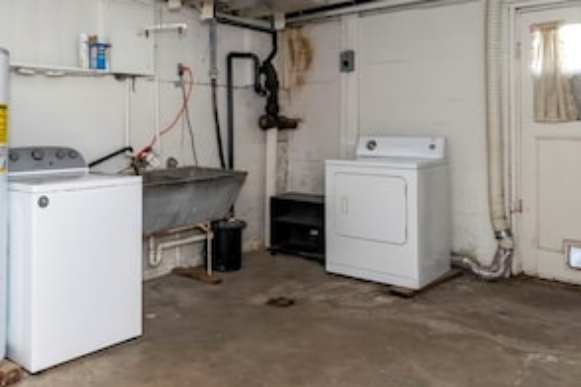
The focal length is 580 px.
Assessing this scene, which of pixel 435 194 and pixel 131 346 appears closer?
pixel 131 346

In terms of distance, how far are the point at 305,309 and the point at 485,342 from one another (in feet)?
3.57

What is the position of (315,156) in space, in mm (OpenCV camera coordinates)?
(214, -379, 5783)

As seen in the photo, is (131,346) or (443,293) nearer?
(131,346)

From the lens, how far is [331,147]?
18.6 ft

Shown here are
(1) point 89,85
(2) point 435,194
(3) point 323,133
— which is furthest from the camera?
(3) point 323,133

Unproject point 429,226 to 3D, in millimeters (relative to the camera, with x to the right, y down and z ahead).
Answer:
(1021, 222, 4634)

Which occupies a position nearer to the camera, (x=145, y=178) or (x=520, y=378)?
(x=520, y=378)

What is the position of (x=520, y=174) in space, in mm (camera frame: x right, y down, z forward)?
(1766, -178, 4851)

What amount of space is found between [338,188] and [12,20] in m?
2.76

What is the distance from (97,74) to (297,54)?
7.83 ft

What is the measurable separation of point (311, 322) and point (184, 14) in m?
2.74

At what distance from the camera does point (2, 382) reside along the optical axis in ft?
8.69

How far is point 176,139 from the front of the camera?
481cm

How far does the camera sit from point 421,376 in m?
3.06

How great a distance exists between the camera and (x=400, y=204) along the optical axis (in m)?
4.48

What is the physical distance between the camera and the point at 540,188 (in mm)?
4790

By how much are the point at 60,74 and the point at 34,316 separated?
1.80 m

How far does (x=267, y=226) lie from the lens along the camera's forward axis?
580cm

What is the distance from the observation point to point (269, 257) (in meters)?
5.41

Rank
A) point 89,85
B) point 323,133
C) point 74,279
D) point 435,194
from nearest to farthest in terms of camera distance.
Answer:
point 74,279 → point 89,85 → point 435,194 → point 323,133

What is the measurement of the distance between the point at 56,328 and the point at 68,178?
0.80 metres

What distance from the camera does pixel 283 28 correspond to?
5.79m
